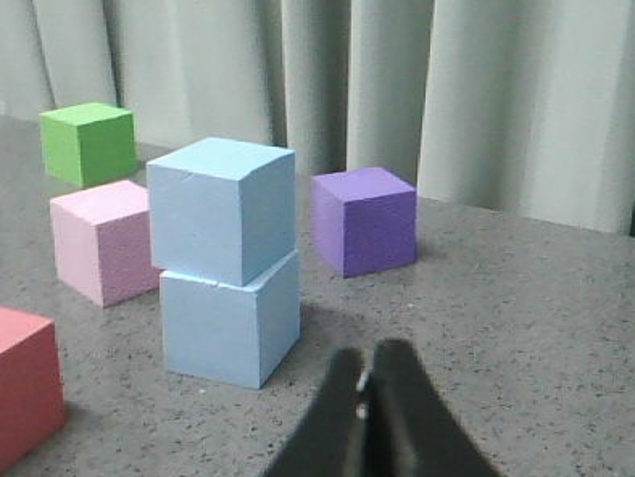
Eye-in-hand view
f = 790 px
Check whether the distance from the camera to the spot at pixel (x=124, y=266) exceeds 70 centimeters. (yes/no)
No.
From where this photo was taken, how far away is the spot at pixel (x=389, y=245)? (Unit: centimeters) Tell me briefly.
From the viewpoint of this photo, the spot at pixel (x=389, y=245) is 58.4 centimeters away.
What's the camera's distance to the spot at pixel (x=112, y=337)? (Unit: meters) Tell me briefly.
Seen from the camera, the spot at pixel (x=112, y=337) lies at a depth of 0.507 meters.
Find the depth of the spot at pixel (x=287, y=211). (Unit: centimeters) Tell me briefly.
The camera is separated from the spot at pixel (x=287, y=211) by 46.5 centimeters.
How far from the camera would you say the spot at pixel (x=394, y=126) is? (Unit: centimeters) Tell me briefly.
The spot at pixel (x=394, y=126) lies at roughly 76.1 centimeters from the camera.
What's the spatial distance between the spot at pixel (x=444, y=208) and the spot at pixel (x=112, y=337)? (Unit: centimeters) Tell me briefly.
The spot at pixel (x=444, y=208) and the spot at pixel (x=112, y=337) are 32.3 centimeters apart.
